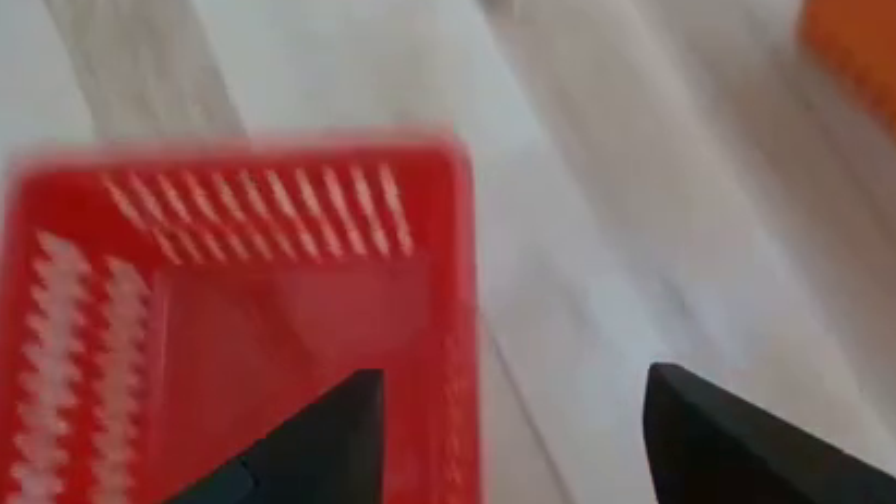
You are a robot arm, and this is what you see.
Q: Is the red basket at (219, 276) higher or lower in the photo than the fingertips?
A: higher
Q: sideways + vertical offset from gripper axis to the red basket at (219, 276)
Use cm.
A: left: 8.3, down: 2.4
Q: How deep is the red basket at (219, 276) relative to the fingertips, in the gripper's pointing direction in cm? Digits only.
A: 11.6
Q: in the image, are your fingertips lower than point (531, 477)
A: no
